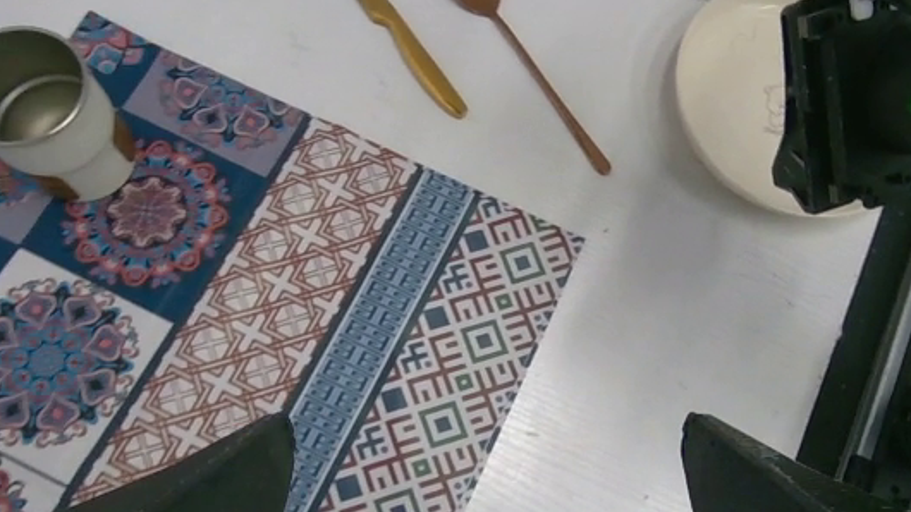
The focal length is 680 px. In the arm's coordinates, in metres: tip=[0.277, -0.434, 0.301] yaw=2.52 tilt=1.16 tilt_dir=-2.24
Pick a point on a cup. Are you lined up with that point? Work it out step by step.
Cup: at (21, 91)
Going straight down, the gripper lands at: (444, 499)
Gap right in the image ≈ -0.267 m
Gap up in the image ≈ 0.243 m
Image right, in the arm's axes = (cos(yaw), sin(yaw)) = (cos(2.52), sin(2.52)) = (-0.813, 0.582)
Image up, in the arm's axes = (-sin(yaw), cos(yaw)) = (-0.582, -0.813)
Move = gap right × image right + gap up × image up = -0.267 × (-0.813, 0.582) + 0.243 × (-0.582, -0.813) = (0.076, -0.353) m
Target = tip + move = (0.277, -0.434) + (0.076, -0.353) = (0.353, -0.787) m
Distance to move = √(0.076² + (-0.353)²) = 0.361 m
Lined up (within 0.02 m)? 0.361 ≥ 0.02, so no
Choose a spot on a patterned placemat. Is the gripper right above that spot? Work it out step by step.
Patterned placemat: at (277, 263)
Going straight down, the gripper lands at: (444, 499)
Gap right in the image ≈ -0.114 m
Gap up in the image ≈ 0.153 m
Image right, in the arm's axes = (cos(yaw), sin(yaw)) = (cos(2.52), sin(2.52)) = (-0.813, 0.582)
Image up, in the arm's axes = (-sin(yaw), cos(yaw)) = (-0.582, -0.813)
Move = gap right × image right + gap up × image up = -0.114 × (-0.813, 0.582) + 0.153 × (-0.582, -0.813) = (0.004, -0.191) m
Target = tip + move = (0.277, -0.434) + (0.004, -0.191) = (0.281, -0.625) m
Distance to move = √(0.004² + (-0.191)²) = 0.191 m
Lined up (within 0.02 m)? 0.191 ≥ 0.02, so no
